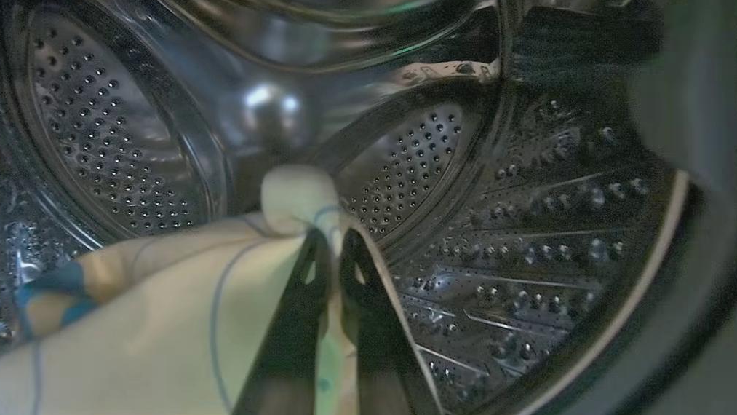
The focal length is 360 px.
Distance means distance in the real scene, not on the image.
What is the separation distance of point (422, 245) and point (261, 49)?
0.836 ft

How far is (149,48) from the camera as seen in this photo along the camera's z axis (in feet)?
0.903

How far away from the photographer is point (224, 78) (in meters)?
0.296

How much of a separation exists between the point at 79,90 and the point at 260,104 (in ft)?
0.508

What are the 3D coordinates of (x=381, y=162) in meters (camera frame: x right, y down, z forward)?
(0.014, -0.047, 0.380)

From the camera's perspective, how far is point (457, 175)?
1.264 feet

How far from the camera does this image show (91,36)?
0.260 m

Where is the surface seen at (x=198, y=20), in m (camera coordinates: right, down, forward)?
(-0.136, -0.151, 0.266)

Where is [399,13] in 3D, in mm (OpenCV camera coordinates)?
(26, -164, 294)

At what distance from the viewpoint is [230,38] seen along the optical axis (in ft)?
0.916

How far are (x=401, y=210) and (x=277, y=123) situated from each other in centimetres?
17.0

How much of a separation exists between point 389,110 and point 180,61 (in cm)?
19.4

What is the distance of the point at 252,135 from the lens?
0.325 m

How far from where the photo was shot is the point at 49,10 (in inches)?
9.48

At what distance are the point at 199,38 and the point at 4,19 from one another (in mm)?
142

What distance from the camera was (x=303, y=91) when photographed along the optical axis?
0.316 meters

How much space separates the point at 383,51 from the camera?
0.313 metres

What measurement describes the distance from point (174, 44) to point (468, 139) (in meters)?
0.288
